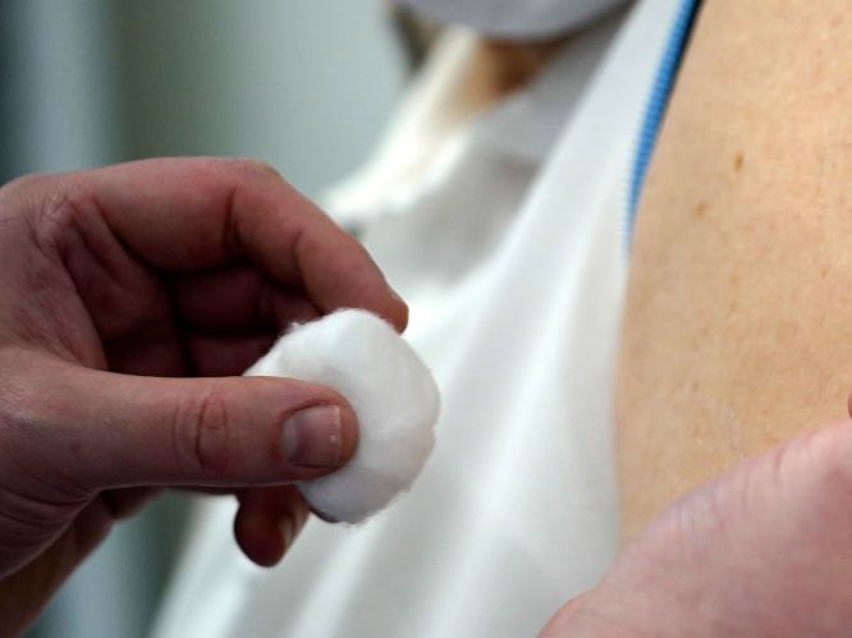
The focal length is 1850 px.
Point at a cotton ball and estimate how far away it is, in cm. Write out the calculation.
Position in the image: (371, 398)
Endpoints: (338, 311), (388, 503)
Apparent size = sqrt((388 - 338)^2 + (503 - 311)^2) = 198 px
Physical size: about 4.8 cm
Depth = focal length * physical size / apparent size = 1850 * 4.8 / 198 = 44.8 cm
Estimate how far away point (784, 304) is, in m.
0.458
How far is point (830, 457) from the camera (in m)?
0.384
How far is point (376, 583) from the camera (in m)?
0.591
